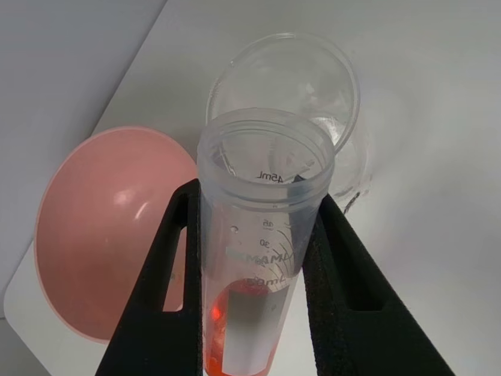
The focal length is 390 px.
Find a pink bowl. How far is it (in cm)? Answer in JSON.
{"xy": [121, 174], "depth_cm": 31.5}
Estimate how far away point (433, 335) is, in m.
0.247
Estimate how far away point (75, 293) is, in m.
0.298
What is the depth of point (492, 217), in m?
0.243
